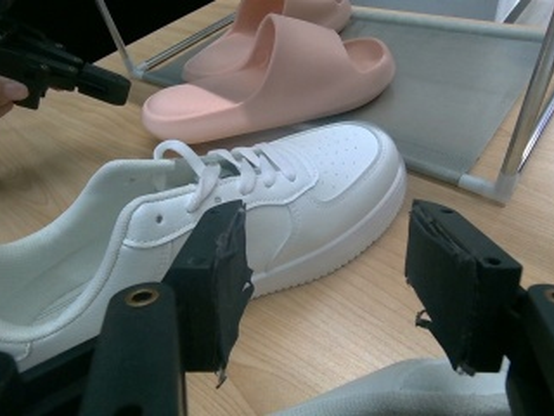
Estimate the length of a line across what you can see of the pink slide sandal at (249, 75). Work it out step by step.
True span ≈ 23.9 cm
Edges: (149, 97), (385, 47)
Span in the image = √((385 - 149)² + (97 - 47)²) = 241 px
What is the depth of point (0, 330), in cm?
16.5
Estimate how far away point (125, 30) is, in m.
0.761
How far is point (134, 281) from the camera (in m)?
0.174
